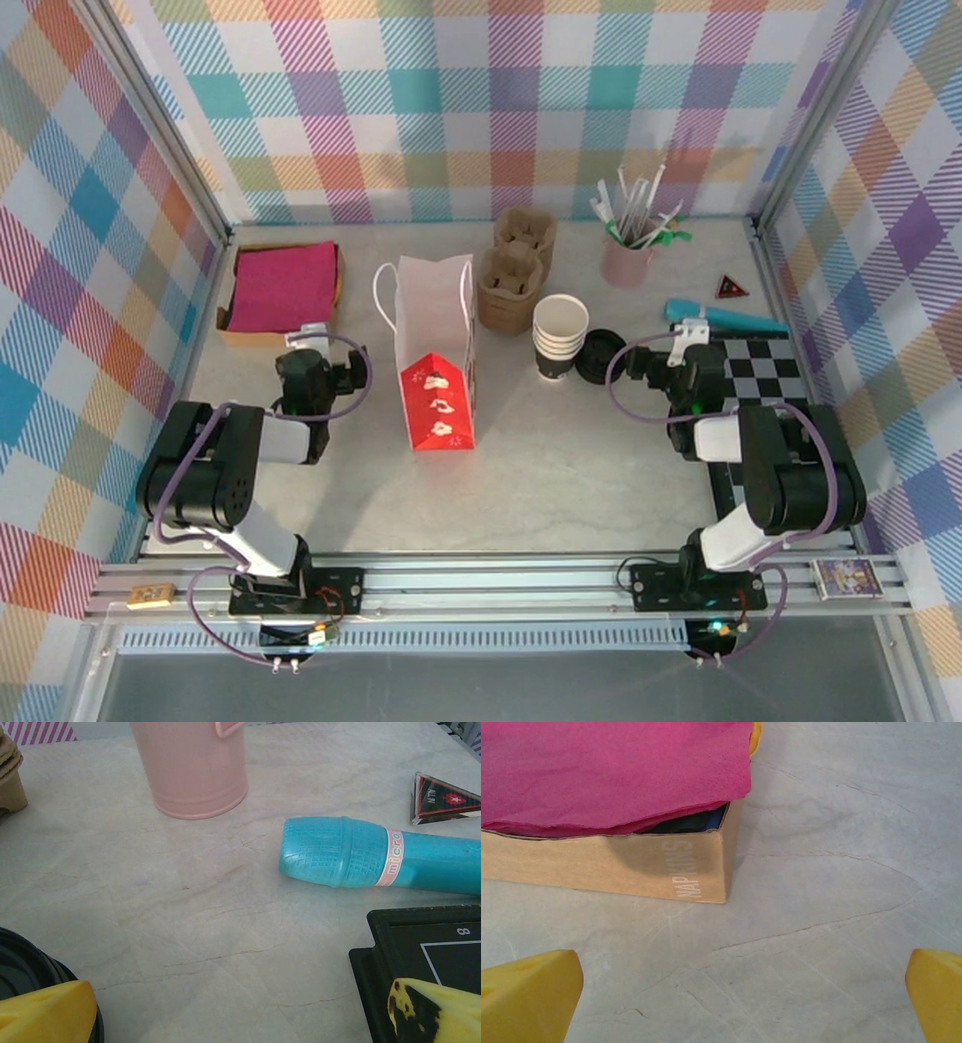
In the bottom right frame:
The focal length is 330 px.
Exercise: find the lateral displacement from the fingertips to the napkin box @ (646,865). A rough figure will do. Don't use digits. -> Left: four centimetres.
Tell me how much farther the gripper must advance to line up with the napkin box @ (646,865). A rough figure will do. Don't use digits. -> Six centimetres.
